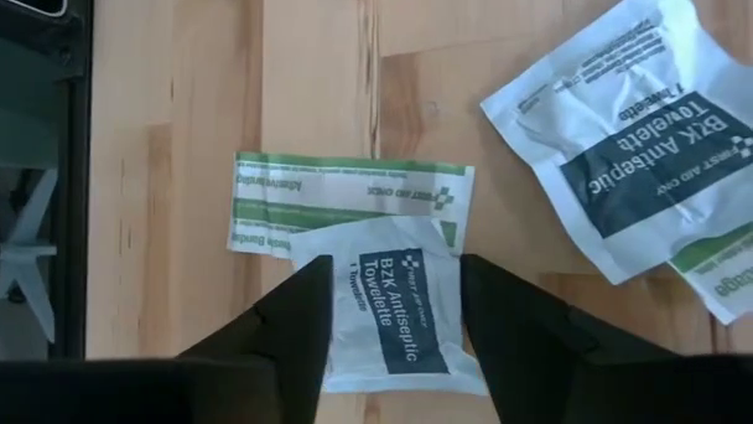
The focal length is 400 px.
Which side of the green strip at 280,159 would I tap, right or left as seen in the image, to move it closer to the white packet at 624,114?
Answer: left
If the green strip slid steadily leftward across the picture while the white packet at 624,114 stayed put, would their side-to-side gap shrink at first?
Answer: no
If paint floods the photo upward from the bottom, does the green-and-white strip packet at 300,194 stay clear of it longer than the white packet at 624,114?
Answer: no
